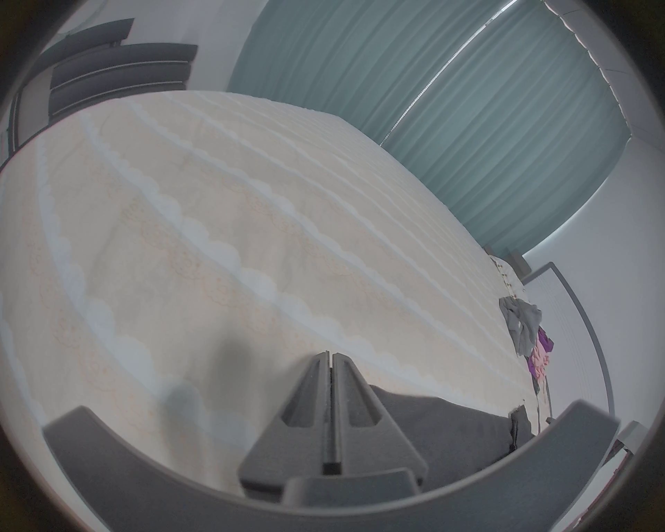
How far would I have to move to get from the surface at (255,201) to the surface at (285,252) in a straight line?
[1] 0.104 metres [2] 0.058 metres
[2]
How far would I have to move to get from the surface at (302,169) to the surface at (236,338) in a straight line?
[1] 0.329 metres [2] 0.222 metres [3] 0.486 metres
[2]
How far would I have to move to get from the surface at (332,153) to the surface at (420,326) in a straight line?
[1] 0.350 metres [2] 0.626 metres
[1]
